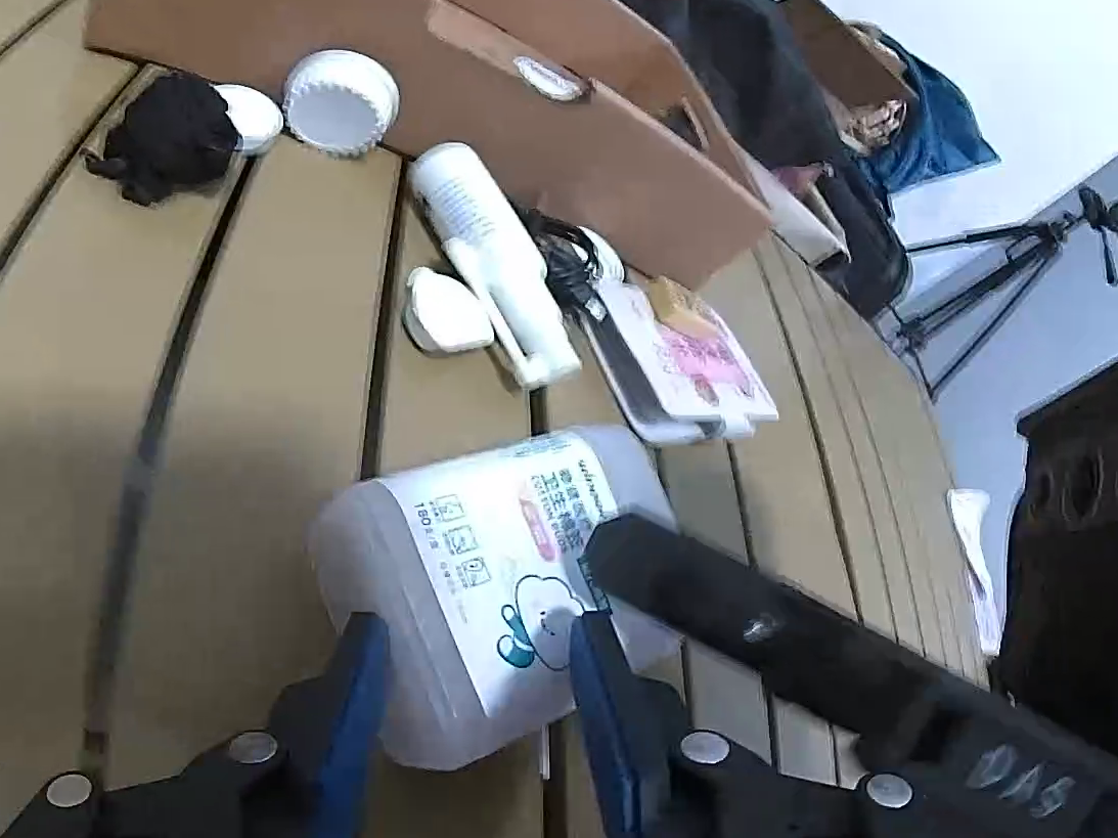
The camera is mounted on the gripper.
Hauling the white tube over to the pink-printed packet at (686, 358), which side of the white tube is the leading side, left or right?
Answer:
right
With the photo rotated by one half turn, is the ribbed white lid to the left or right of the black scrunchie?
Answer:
left
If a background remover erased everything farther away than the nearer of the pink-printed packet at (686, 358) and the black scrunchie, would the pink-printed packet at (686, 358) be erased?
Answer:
yes
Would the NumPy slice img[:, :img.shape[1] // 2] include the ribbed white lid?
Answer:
yes
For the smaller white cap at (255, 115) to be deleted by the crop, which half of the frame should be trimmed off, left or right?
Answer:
left
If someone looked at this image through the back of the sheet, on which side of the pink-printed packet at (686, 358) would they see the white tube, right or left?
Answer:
right
